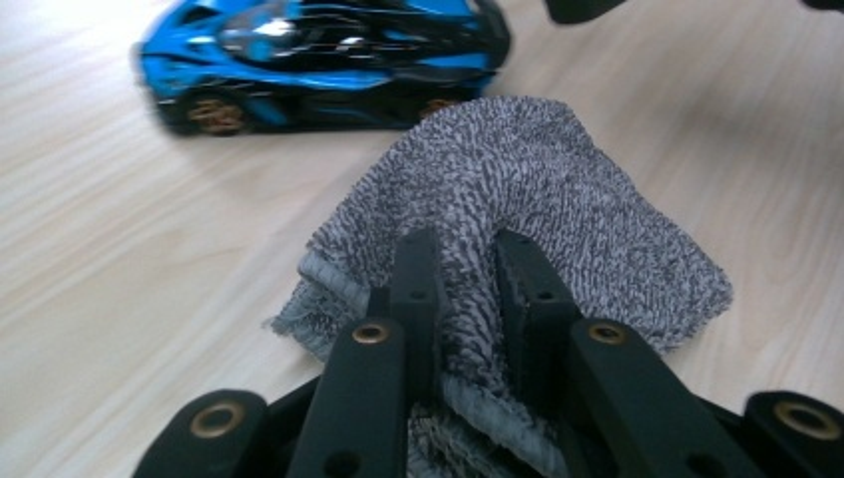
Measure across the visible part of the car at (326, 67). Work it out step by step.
Actual span ≈ 14.0 cm
Edge pixels: (140, 67), (498, 67)
Span in the image = 498 − 140 = 358 px
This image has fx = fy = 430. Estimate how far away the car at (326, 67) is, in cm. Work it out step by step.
Depth = focal length × actual span ÷ span in the image = 430 × 14.0 ÷ 358 = 16.8 cm
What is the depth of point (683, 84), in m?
0.237
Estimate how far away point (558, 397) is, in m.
0.075
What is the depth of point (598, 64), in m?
0.234
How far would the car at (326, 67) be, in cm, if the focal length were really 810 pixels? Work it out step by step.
Depth = focal length × actual span ÷ span in the image = 810 × 14.0 ÷ 358 = 31.7 cm
